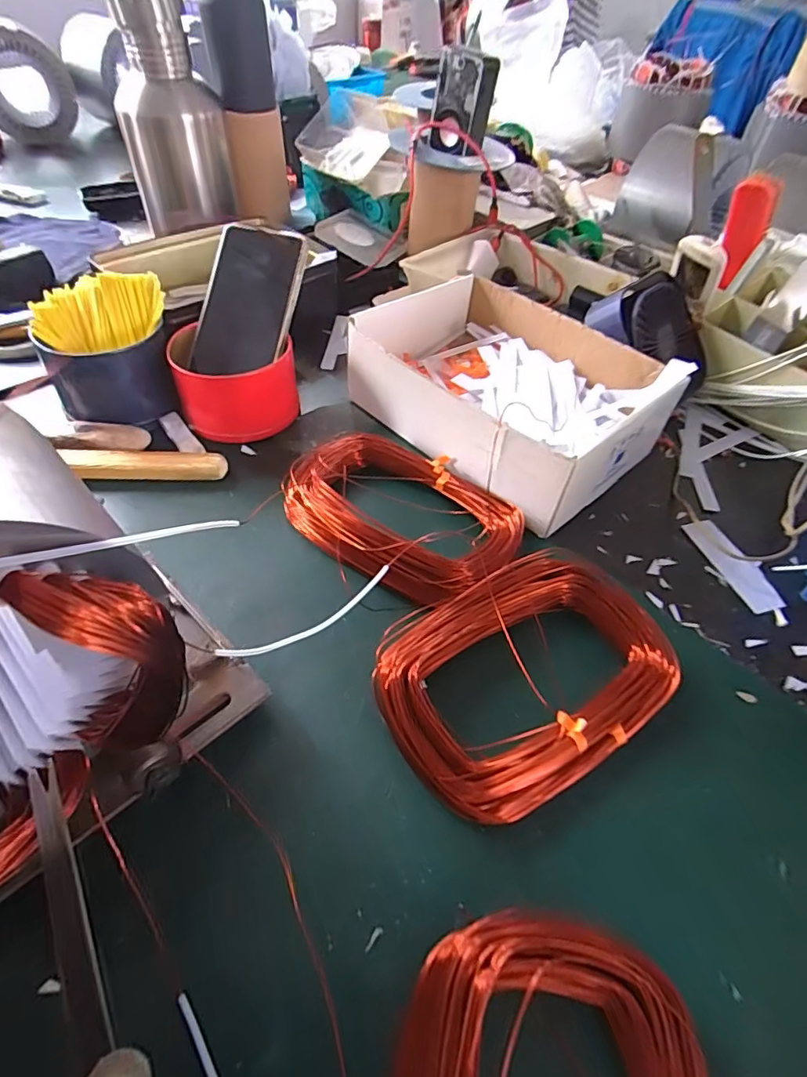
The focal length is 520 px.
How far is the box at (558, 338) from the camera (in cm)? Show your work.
Endpoints: (347, 324), (652, 450)
Actual span ≈ 29.7 cm
Span in pixels = sqrt((652 - 347)^2 + (450 - 324)^2) = 330 px
Distance = focal length * actual span / span in pixels = 520 * 29.7 / 330 = 46.8 cm
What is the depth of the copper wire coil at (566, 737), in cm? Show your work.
Endpoints: (405, 761), (640, 606)
Actual span ≈ 17.3 cm
Span in pixels = sqrt((640 - 405)^2 + (761 - 606)^2) = 282 px
Distance = focal length * actual span / span in pixels = 520 * 17.3 / 282 = 31.9 cm
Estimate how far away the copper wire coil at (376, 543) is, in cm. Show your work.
Endpoints: (295, 460), (495, 570)
Actual span ≈ 17.4 cm
Span in pixels = sqrt((495 - 295)^2 + (570 - 460)^2) = 228 px
Distance = focal length * actual span / span in pixels = 520 * 17.4 / 228 = 39.7 cm
